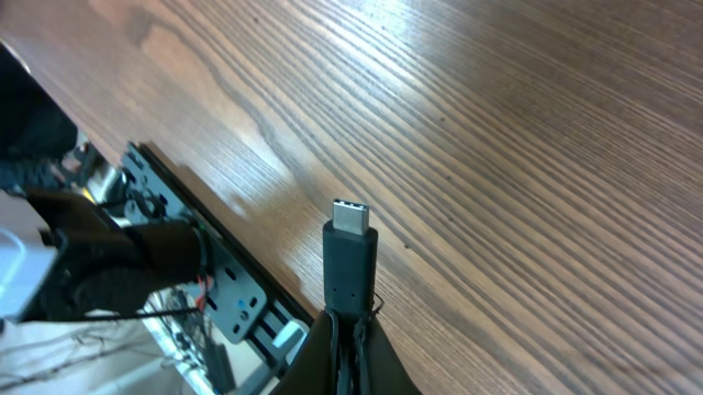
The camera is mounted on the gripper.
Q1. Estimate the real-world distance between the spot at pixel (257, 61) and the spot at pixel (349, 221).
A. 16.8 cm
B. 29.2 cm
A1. B.

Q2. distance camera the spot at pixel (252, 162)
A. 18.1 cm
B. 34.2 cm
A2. B.

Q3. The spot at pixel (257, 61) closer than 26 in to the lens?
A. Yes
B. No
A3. A.

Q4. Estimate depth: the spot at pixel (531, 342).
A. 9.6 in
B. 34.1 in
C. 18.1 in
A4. A.

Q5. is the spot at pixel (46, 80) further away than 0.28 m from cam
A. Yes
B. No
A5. A.

